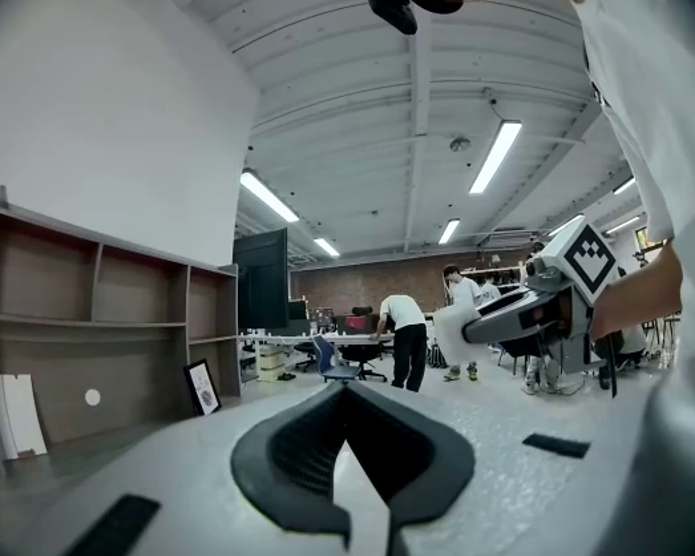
Is the spot at (311, 141) nearer the camera than the spot at (472, 355) is?
nope
Say the depth of the spot at (367, 209).
about 3.8 m
Give an estimate of the distance between the spot at (367, 204) and the spot at (472, 355).
about 3.7 m
In this picture, how far from the camera is the spot at (367, 204)?
about 3.6 m
Tell me the distance from the camera to the spot at (323, 369).
about 2.2 m
The spot at (512, 245) is further than the spot at (342, 152) by how much?
about 2.7 m
How far is the spot at (342, 152) to the spot at (323, 369)?
about 2.6 m
Tell me how far it is between the spot at (367, 209) and the spot at (311, 141).
about 1.9 m
